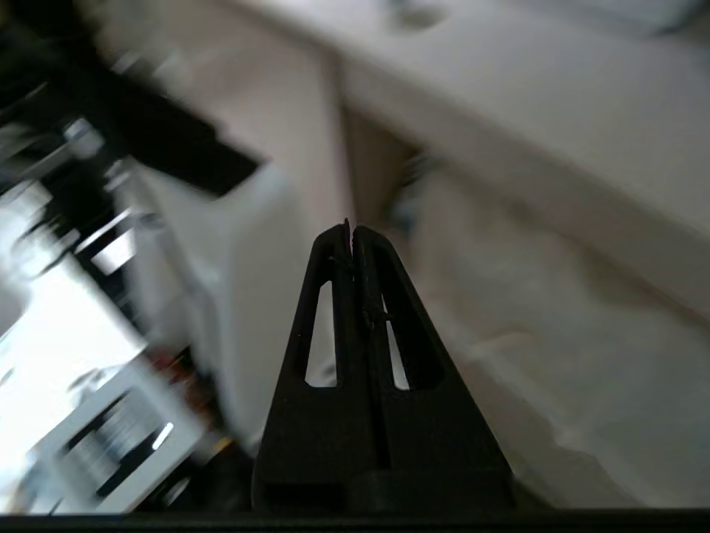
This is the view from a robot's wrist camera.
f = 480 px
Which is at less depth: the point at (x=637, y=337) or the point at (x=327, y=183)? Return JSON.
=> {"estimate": "point at (x=637, y=337)"}
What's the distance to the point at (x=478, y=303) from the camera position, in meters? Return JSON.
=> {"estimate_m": 0.970}
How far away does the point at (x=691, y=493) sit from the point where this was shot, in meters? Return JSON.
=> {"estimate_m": 0.743}
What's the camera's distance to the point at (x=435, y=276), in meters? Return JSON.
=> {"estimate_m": 1.019}
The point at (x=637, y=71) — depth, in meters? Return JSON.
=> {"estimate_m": 0.587}
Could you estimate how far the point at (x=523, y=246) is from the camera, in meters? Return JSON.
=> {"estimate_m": 0.875}
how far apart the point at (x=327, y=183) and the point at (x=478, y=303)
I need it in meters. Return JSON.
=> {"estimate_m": 0.432}
